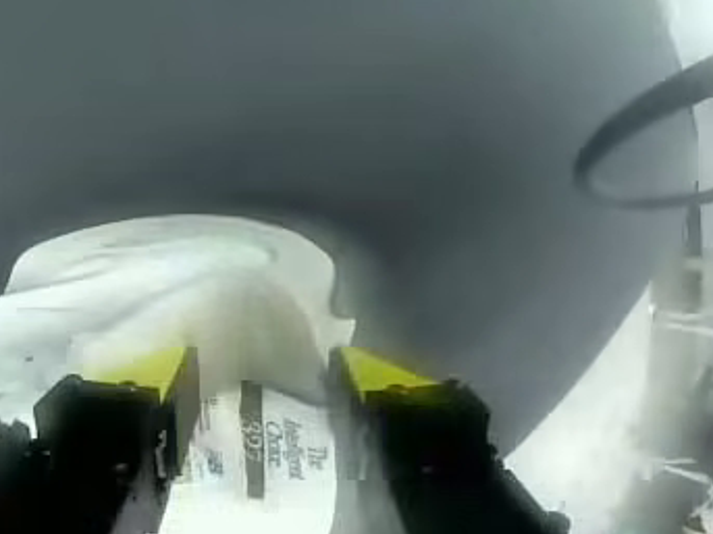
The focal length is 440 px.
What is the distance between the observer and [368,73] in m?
0.19

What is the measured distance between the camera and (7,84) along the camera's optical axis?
0.12 metres

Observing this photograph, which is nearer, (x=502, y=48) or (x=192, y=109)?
(x=192, y=109)

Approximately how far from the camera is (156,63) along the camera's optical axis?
14.6 cm

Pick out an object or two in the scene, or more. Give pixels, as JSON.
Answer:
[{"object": "labelled tongue", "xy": [273, 456]}]

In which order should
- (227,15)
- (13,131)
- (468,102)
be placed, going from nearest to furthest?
(13,131), (227,15), (468,102)

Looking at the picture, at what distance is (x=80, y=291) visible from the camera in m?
0.13

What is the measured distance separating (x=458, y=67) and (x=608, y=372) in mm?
322

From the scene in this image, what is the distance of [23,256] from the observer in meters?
0.13

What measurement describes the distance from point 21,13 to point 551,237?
32.4cm

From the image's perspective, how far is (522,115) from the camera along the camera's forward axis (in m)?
0.25

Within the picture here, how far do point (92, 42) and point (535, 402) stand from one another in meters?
0.35

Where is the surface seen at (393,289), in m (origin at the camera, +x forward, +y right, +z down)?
(0.217, 0.019, 0.012)

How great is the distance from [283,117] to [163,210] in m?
0.06

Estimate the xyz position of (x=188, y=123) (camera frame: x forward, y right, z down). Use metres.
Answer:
(0.156, -0.066, -0.056)

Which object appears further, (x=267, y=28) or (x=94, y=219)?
(x=267, y=28)

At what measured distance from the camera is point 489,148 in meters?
0.24

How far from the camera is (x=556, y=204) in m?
0.28
